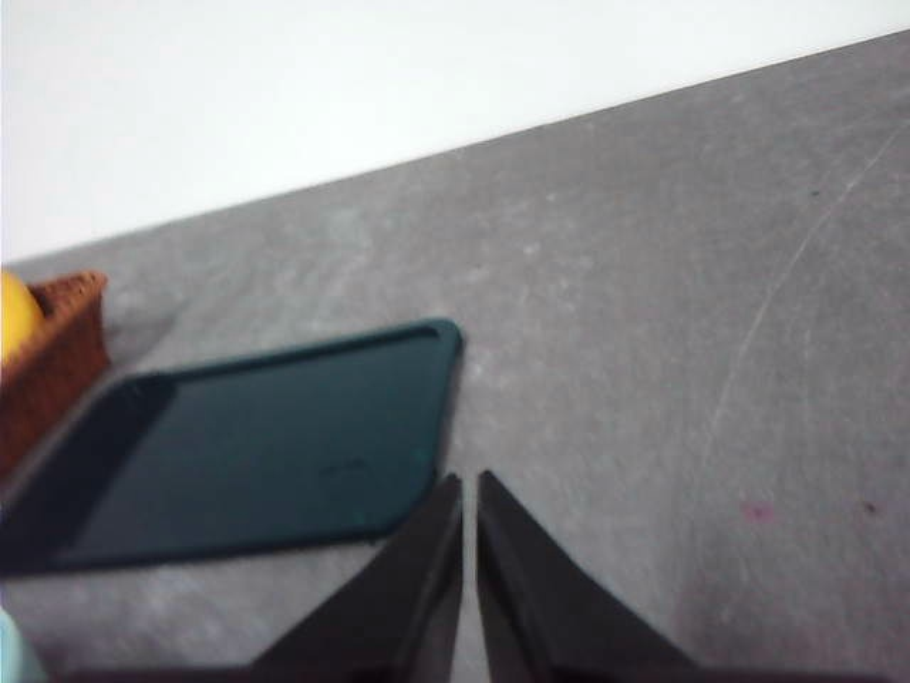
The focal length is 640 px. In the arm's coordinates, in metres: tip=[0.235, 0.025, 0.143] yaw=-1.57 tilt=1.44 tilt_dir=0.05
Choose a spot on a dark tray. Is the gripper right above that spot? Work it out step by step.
Dark tray: pixel (258, 443)
Spot straight below the gripper: below the picture
Gap right in the picture: about -0.161 m
Gap up in the picture: about 0.195 m
Picture right, in the arm's axes = (cos(yaw), sin(yaw)) = (cos(-1.57), sin(-1.57)) = (0.001, -1.000)
Picture up, in the arm's axes = (-sin(yaw), cos(yaw)) = (1.000, 0.001)
Move = gap right * picture right + gap up * picture up = -0.161 * (0.001, -1.000) + 0.195 * (1.000, 0.001) = (0.195, 0.161) m
Goal = tip + move = (0.235, 0.025) + (0.195, 0.161) = (0.430, 0.186) m
Length of the move = sqrt(0.195^2 + 0.161^2) = 0.253 m
Lined up (within 0.02 m)? 0.253 >= 0.02, so no
